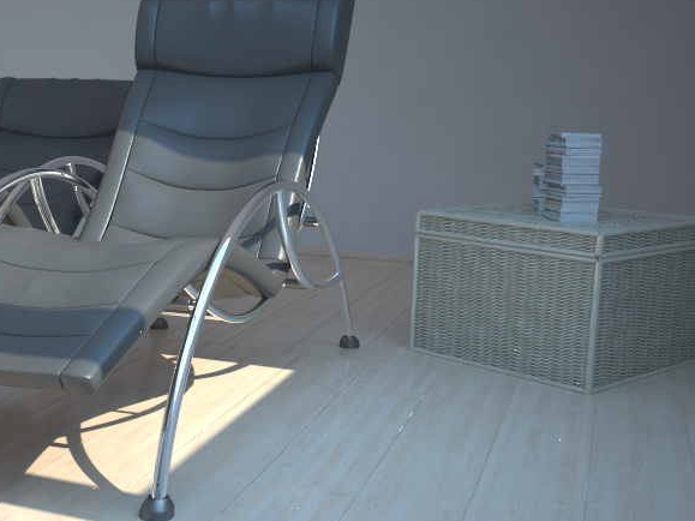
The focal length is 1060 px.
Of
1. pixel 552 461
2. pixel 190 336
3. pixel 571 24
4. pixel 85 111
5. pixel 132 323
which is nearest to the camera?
pixel 132 323

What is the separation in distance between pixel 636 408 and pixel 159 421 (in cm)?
143

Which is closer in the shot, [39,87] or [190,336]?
[190,336]

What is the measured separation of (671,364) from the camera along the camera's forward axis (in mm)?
3780

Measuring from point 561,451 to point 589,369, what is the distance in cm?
61

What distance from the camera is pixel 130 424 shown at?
2876mm

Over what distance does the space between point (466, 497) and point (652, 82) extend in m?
3.65

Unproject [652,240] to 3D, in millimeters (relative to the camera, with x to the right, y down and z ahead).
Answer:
(991, -63, 3586)

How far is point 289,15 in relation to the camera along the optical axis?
11.6ft

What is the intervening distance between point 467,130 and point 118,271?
369cm

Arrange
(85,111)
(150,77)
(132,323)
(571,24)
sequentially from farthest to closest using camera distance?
(571,24)
(85,111)
(150,77)
(132,323)

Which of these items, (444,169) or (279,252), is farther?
(444,169)

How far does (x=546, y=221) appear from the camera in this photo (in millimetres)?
3629

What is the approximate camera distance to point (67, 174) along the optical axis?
3275 mm

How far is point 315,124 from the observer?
11.1ft

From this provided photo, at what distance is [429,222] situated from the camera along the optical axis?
3794 mm

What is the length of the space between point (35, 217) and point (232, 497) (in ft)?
6.23

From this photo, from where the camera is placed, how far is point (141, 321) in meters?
2.22

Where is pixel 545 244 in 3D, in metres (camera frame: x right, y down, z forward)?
(0.63, -0.05, 3.47)

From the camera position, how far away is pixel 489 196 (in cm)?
585

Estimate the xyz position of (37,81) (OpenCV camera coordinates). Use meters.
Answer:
(-1.33, -0.77, 4.50)

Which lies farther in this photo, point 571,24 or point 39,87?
point 571,24

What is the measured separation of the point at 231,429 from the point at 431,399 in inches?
27.2
